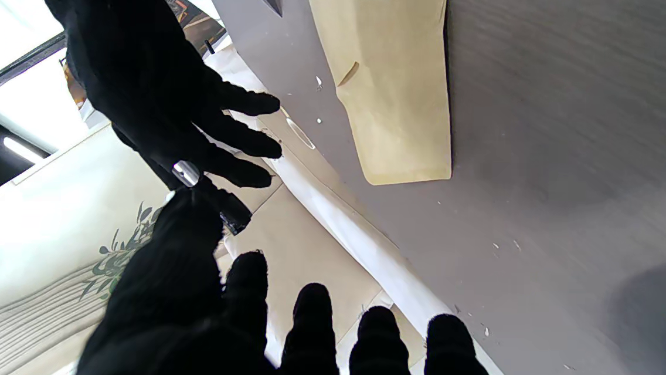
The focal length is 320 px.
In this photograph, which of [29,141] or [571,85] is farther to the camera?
[29,141]

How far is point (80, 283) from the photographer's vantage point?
736 mm

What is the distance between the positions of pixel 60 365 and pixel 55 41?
3.054 m

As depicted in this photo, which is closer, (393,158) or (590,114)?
(590,114)

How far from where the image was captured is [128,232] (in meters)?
0.845

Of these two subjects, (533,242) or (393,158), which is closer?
(533,242)

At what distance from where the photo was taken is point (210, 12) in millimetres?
2582

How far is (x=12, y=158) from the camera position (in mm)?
2968

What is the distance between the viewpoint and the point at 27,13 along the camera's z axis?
2355 millimetres

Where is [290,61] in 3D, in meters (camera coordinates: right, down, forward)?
(-0.069, -0.201, 0.511)

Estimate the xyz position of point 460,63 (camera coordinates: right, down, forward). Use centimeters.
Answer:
(7.3, -7.1, 19.0)

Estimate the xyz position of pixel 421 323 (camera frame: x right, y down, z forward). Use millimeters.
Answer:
(148, 228, 544)

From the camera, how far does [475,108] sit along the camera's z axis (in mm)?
200

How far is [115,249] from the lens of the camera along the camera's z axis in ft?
2.659

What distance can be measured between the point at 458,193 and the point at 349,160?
28.8 cm

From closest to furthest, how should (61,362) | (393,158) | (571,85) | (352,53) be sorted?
(571,85) < (352,53) < (393,158) < (61,362)

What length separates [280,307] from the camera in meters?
0.613

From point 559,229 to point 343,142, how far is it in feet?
1.175

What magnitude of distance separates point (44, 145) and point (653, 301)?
14.149 ft

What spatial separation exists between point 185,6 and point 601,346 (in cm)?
333.8

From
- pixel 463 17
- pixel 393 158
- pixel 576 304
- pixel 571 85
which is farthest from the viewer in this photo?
pixel 393 158

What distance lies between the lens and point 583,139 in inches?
5.89

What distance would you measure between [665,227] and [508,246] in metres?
0.120
